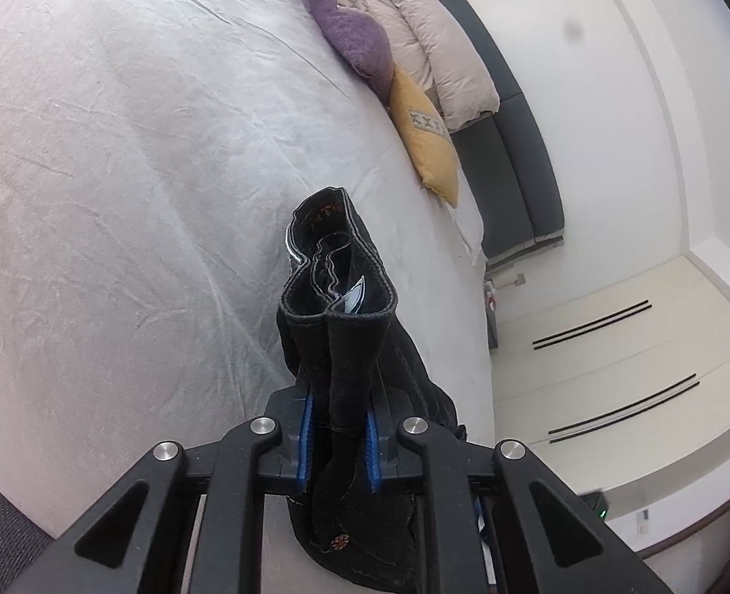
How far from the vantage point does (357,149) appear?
1.563ft

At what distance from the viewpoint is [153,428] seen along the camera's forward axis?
0.10m

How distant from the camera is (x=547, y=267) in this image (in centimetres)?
241.1

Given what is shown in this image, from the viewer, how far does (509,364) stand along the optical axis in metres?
2.36

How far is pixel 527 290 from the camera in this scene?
254.6 centimetres

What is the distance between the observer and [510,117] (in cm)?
178.3

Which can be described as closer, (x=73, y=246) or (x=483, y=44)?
(x=73, y=246)

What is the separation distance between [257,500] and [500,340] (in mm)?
2862

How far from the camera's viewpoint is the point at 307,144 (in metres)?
0.32

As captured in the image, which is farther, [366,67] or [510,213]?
[510,213]

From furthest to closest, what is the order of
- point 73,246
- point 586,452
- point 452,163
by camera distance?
point 586,452
point 452,163
point 73,246

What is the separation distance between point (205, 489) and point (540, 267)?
2836mm

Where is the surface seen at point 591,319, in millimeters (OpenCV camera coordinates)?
(1980, 212, 2262)

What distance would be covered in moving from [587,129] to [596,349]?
1700 millimetres

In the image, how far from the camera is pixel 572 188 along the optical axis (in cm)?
204.0

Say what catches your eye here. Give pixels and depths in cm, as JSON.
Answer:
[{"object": "bed", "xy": [89, 182], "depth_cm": 9.8}, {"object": "black pants", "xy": [347, 363], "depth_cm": 8.3}]

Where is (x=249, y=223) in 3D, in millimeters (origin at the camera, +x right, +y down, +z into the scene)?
(-78, -50, 201)

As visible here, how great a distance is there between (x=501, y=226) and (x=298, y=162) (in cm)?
211.1
